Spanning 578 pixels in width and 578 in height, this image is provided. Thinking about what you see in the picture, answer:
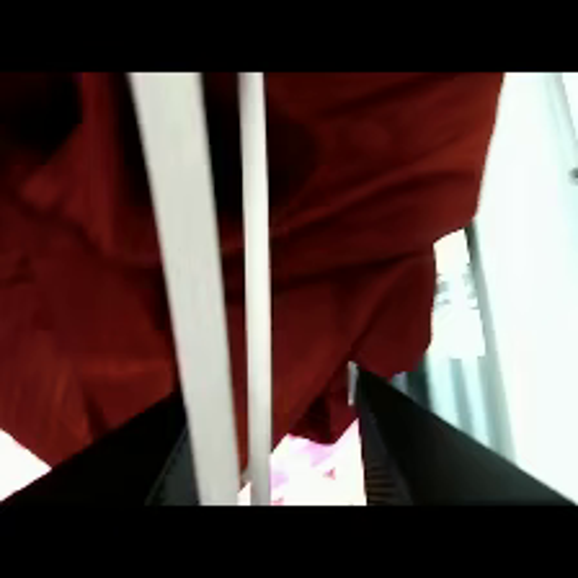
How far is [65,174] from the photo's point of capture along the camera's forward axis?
296mm

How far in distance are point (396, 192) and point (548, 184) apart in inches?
5.05

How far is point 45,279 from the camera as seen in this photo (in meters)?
0.301

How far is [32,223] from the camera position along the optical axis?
30.0cm

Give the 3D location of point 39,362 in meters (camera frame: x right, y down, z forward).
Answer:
(-0.111, 0.031, 0.299)

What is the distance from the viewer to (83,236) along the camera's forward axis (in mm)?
303

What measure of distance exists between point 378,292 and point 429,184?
0.197 ft

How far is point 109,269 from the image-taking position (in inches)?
11.98

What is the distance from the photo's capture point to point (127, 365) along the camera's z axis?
30.7cm

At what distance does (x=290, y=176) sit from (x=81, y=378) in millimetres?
143

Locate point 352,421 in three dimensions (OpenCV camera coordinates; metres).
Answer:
(0.044, 0.065, 0.327)

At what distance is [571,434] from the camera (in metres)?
0.361

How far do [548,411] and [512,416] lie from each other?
0.078 ft

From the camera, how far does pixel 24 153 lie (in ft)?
0.978

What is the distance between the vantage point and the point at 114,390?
11.98 inches

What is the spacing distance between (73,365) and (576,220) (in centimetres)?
30.6

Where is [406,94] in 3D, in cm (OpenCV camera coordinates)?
(7.0, -10.6, 31.9)

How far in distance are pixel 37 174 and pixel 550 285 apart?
29.4cm
